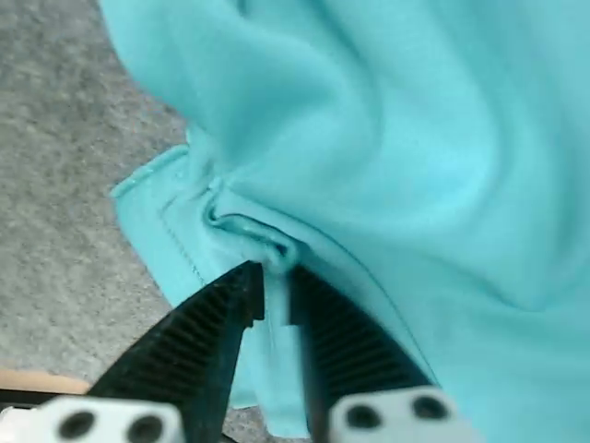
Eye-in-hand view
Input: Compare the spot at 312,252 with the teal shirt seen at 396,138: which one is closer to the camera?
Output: teal shirt seen at 396,138
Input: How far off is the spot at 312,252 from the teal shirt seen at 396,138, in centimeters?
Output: 4.1
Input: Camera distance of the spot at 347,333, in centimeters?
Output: 9.9
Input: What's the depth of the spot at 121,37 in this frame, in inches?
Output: 3.8
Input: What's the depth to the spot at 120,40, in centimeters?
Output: 9.7
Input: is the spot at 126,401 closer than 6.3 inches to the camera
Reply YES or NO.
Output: YES.
